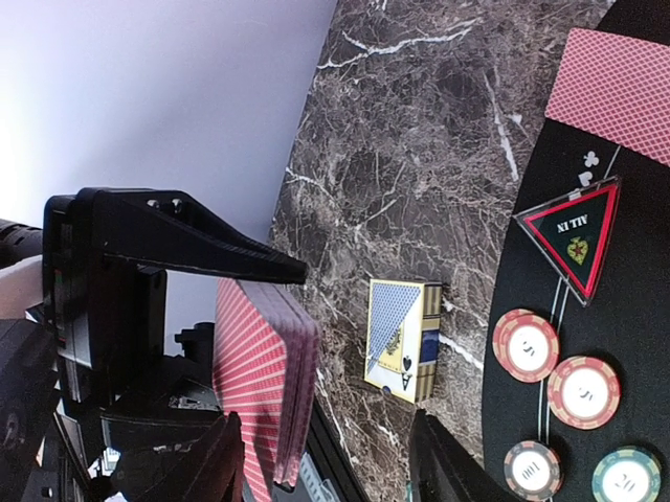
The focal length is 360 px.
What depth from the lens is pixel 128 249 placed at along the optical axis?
0.358ft

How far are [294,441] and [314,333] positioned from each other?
0.037 meters

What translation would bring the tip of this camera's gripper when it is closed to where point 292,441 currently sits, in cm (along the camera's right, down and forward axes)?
(-1.0, 0.6, 0.5)

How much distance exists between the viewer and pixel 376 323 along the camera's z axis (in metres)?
0.289

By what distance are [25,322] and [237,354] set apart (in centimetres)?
7.4

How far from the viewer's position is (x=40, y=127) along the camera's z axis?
1.251 ft

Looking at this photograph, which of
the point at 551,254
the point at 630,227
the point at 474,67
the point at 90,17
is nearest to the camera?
the point at 630,227

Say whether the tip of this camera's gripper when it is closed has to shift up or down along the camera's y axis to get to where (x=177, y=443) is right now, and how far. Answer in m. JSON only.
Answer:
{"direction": "down", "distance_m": 0.030}

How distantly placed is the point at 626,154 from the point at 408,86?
0.671ft

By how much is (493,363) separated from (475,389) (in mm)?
26

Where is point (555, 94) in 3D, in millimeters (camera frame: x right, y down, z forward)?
(137, -94, 170)

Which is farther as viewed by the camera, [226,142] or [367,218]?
[226,142]

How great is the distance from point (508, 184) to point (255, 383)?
0.191 meters

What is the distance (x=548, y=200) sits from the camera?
7.02 inches

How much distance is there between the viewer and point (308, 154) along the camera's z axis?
1.549 feet

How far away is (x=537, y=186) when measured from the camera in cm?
18.5

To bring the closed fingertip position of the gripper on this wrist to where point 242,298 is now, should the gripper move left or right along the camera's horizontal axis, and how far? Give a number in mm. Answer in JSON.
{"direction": "left", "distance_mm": 27}

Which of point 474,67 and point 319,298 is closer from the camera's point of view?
point 474,67

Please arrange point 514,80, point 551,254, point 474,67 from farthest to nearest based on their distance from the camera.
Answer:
1. point 474,67
2. point 514,80
3. point 551,254

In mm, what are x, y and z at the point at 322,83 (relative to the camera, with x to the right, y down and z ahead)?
(-3, -227, 446)

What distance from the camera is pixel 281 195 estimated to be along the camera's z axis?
0.550 metres

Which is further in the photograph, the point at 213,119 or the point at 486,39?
the point at 213,119

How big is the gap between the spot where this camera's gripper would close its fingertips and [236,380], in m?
0.045

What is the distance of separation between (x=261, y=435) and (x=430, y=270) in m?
0.199

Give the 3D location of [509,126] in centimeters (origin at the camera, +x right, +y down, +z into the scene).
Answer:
(12.1, -8.3, 20.5)

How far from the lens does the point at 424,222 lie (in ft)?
0.906

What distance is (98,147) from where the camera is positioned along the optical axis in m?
0.436
